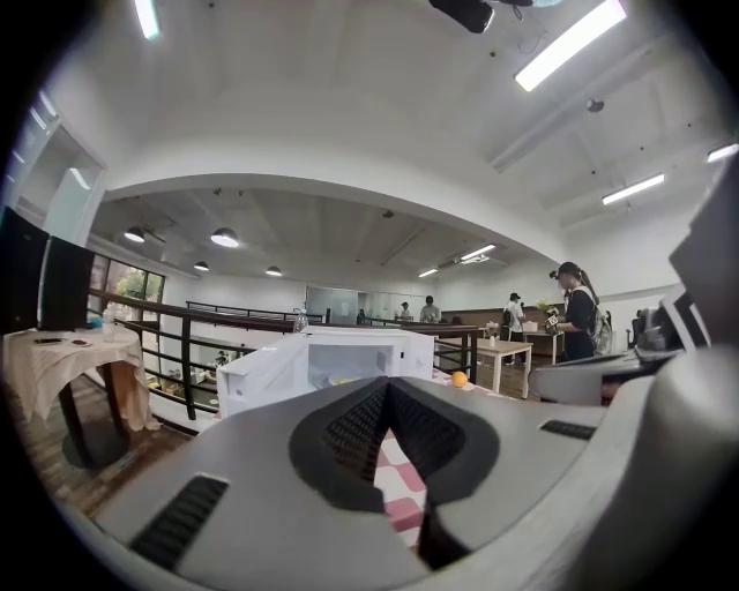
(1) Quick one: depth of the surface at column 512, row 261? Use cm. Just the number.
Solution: 420.5
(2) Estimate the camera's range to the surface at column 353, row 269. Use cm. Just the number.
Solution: 479.4
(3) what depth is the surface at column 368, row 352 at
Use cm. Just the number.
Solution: 74.2
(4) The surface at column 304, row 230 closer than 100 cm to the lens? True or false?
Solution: false
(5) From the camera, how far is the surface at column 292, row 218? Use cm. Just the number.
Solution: 308.3
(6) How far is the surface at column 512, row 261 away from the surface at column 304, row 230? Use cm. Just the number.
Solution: 547.5
